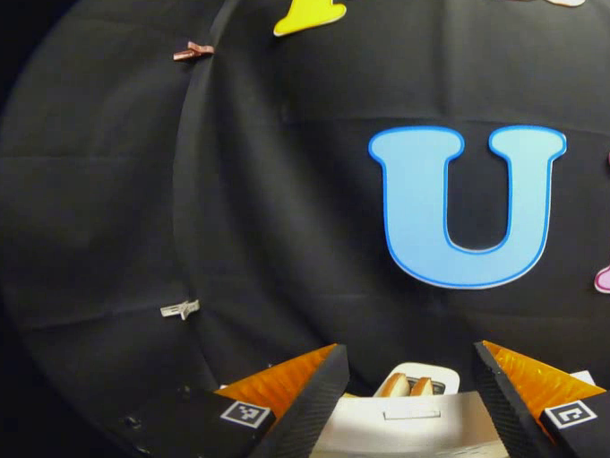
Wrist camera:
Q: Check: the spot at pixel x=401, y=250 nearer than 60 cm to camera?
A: Yes.
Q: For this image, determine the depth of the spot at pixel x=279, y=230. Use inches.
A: About 21.5 in.
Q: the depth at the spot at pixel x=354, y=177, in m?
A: 0.454 m.
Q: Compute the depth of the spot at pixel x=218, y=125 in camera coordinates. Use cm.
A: 59.6 cm or so.
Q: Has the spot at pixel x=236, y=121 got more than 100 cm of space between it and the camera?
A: No.
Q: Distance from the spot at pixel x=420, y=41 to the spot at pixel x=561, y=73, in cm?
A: Close to 24.5 cm.
